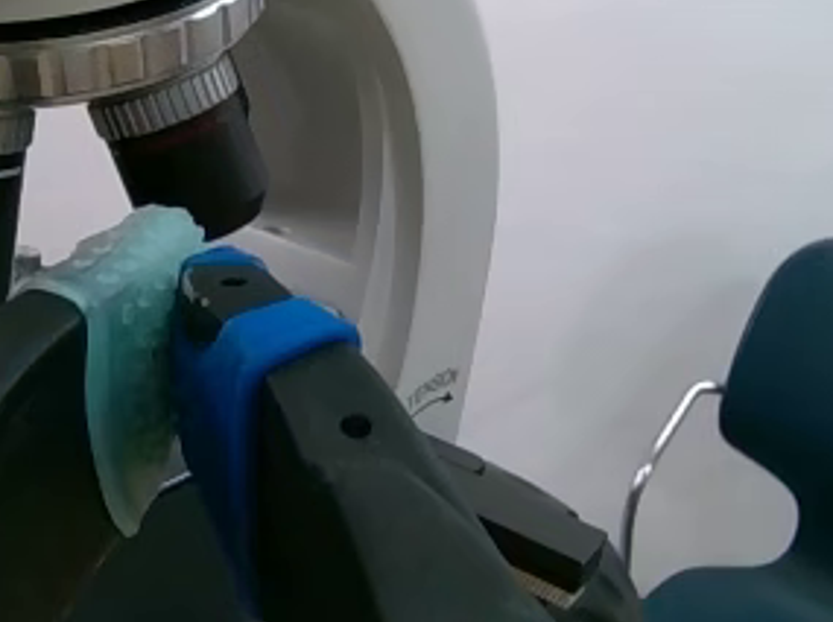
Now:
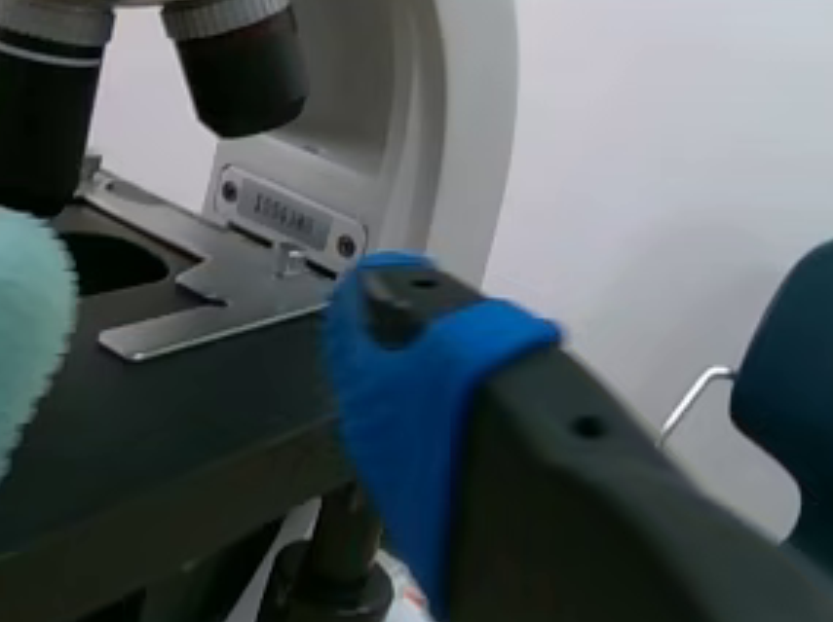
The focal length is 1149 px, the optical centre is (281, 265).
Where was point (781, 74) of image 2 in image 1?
[744, 80]
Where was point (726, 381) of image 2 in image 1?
[713, 395]
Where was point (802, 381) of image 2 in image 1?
[790, 390]
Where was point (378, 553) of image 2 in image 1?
out of view
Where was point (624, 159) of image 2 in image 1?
[592, 176]
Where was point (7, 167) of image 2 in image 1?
out of view
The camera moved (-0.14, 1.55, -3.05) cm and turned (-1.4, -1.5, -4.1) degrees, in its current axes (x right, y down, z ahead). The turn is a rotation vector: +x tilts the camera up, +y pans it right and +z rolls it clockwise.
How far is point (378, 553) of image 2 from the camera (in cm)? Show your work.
Match in image 1: out of view, so can't triangulate
Estimated depth: about 24.6 cm
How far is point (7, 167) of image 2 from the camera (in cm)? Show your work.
Match in image 1: out of view, so can't triangulate
Estimated depth: about 20.7 cm
